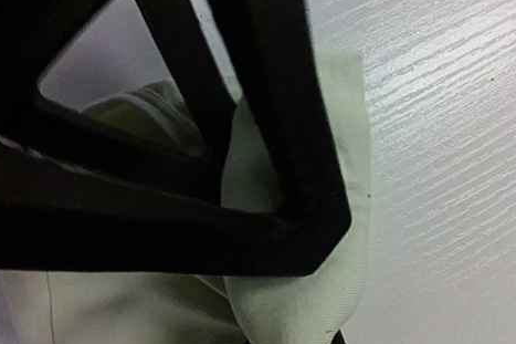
1. Looking at the wrist feed, should the fingers be moved up or down to point at the pale mint-white underwear at pixel (306, 310)?
up
2. the depth at the pale mint-white underwear at pixel (306, 310)?
around 7 centimeters
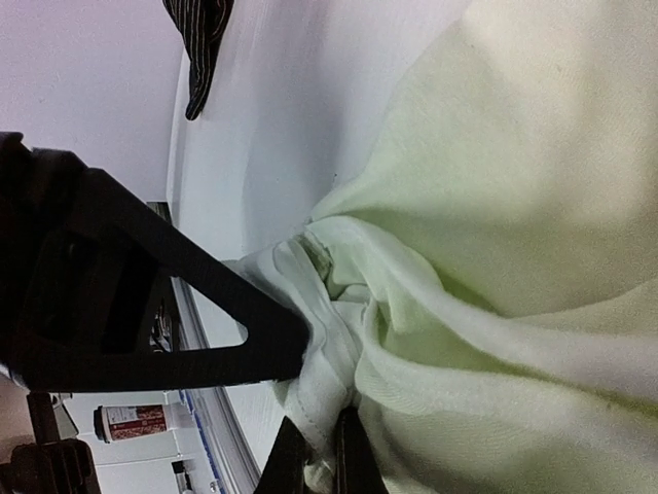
3. Looking at the wrist feed, should the fingers be moved up or down to point at the black striped underwear at pixel (202, 41)?
up
4. the depth at the black striped underwear at pixel (202, 41)?
around 24 centimeters
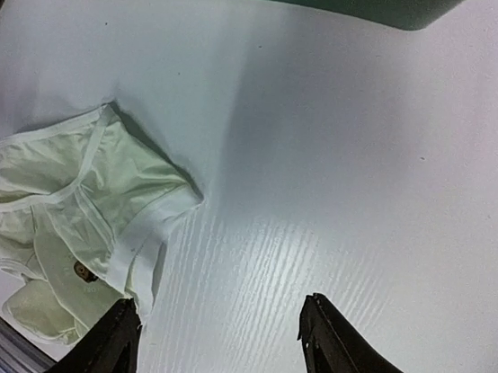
5. the depth at the underwear at pixel (85, 221)?
around 21 centimeters
